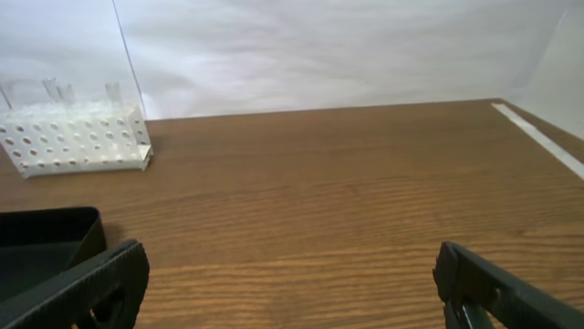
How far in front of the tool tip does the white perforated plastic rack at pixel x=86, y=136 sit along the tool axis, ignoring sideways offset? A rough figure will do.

29 cm

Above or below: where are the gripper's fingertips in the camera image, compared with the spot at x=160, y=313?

Above

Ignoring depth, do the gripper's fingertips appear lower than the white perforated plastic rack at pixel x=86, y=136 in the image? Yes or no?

Yes

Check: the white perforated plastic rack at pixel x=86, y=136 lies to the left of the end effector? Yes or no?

Yes

